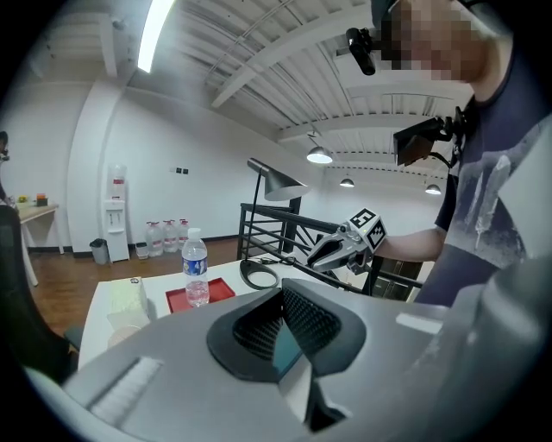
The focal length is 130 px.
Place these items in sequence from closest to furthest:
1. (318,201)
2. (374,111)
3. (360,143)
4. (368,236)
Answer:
(368,236) → (374,111) → (360,143) → (318,201)

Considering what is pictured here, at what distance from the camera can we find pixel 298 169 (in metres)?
3.964

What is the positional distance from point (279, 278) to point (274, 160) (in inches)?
127.93

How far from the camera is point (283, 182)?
1.226ft

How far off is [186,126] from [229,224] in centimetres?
206.8

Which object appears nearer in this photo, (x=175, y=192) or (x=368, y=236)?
(x=368, y=236)

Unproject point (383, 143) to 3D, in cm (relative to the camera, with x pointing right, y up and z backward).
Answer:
(257.2, 185.2, -245.3)

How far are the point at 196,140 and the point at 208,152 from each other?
12.29 inches

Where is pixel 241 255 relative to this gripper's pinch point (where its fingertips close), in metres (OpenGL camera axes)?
(-0.510, -0.428, -1.540)

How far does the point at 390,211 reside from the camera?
3.391 m

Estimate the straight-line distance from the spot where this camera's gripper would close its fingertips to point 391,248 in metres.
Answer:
0.320

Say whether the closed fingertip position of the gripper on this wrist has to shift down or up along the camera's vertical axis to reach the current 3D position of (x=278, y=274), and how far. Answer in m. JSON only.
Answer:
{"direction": "down", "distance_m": 0.199}

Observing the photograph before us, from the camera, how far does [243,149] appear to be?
2.595 m

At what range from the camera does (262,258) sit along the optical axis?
65.6 centimetres

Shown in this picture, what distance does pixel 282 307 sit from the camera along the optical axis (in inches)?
3.73

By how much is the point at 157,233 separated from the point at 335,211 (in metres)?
4.920

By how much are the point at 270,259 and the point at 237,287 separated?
260mm

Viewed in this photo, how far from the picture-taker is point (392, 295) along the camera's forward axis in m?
2.807

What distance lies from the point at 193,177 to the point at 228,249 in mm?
1467

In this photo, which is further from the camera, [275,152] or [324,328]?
[275,152]

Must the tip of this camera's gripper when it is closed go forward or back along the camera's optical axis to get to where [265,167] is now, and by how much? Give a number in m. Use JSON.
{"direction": "forward", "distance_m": 0.357}

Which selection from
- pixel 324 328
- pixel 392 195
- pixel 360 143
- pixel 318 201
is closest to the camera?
pixel 324 328

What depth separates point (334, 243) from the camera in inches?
12.45

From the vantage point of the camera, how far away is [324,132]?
230.9cm

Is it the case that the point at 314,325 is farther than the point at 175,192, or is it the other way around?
the point at 175,192

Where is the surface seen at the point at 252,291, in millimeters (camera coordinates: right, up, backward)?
(-96, -260, -426)

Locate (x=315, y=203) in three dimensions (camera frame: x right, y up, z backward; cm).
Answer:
(141.7, 60.2, -501.2)
